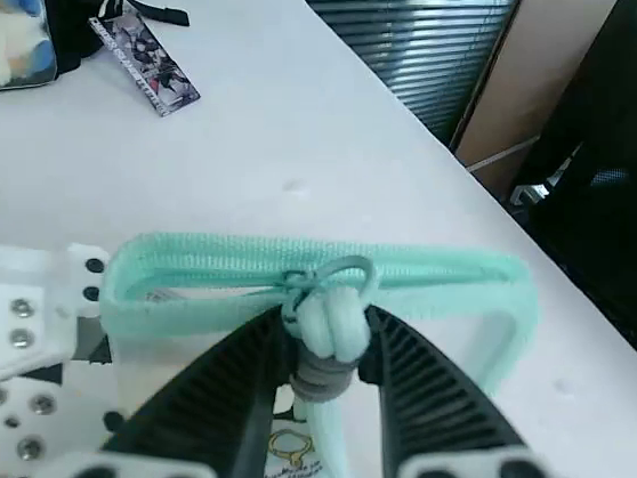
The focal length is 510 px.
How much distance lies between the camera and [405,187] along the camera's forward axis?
1.630 feet

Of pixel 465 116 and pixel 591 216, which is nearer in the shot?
pixel 591 216

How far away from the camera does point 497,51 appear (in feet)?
3.296

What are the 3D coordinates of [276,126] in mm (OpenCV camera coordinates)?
(-40, -110, 502)

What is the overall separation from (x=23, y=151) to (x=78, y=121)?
0.170 feet

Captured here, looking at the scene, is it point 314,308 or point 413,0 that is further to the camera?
point 413,0

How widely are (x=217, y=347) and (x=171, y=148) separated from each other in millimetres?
363

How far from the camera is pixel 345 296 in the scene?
120 millimetres

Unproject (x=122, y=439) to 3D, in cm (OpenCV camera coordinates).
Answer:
(-3.1, 3.2, 8.5)

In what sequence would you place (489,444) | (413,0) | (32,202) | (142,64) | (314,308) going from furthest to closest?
(413,0)
(142,64)
(32,202)
(314,308)
(489,444)

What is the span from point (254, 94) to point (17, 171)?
8.89 inches

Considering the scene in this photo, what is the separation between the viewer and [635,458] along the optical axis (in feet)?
1.236

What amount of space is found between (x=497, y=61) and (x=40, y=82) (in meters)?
0.851

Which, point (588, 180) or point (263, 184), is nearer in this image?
point (263, 184)

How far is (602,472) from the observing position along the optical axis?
1.186 ft

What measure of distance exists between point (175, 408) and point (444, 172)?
18.64 inches

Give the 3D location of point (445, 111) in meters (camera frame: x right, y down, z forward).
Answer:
(0.300, -0.301, 1.194)

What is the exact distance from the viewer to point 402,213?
473mm

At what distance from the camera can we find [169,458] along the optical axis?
81mm

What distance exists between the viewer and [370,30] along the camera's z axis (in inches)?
35.42

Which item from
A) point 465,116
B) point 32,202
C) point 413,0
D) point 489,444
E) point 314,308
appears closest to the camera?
point 489,444

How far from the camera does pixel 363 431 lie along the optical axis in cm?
33.5

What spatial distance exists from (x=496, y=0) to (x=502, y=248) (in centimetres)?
72.9
